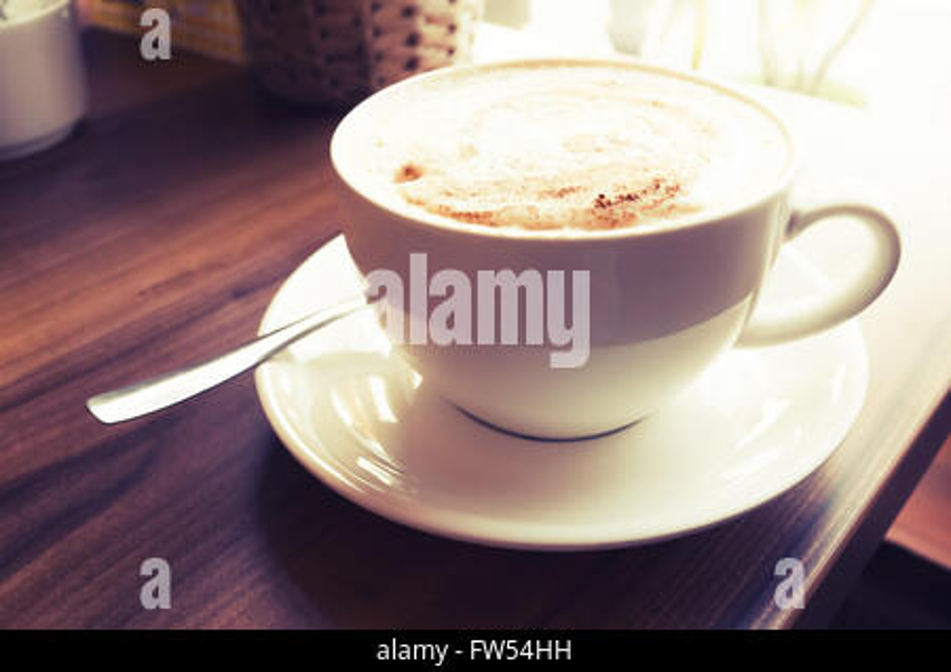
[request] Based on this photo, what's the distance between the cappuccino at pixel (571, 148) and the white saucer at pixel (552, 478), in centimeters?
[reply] 8.4cm
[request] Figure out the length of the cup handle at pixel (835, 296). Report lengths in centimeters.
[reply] 4.5cm
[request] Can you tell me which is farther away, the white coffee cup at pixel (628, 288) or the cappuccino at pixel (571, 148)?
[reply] the cappuccino
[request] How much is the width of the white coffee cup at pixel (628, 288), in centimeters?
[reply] 11.7cm
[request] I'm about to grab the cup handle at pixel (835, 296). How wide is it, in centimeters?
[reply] 2.7cm
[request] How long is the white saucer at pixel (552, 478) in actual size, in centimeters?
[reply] 13.6cm
